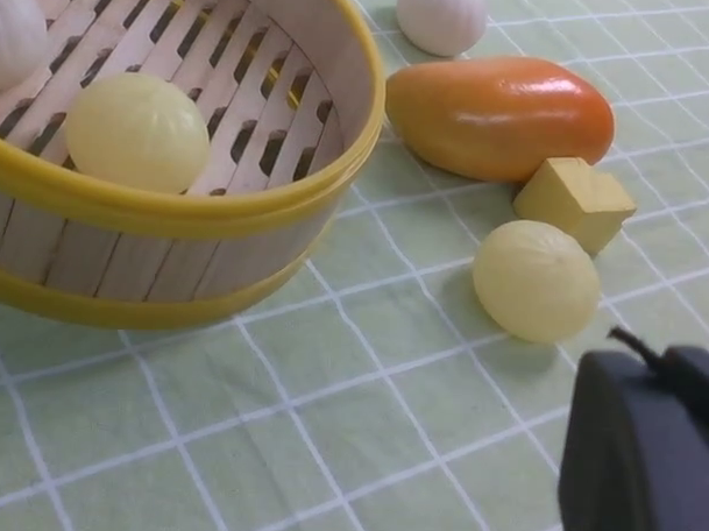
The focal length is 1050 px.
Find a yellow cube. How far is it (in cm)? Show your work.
Pixel: (573, 197)
Edge pixels: (532, 177), (621, 226)
Size in pixels = sqrt((621 - 532)^2 + (226 - 177)^2) = 102 px
Actual size: about 4.8 cm
Depth = focal length * actual size / size in pixels = 1050 * 4.8 / 102 = 49.4 cm
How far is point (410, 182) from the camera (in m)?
0.518
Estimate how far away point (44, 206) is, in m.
0.344
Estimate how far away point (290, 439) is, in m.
0.380
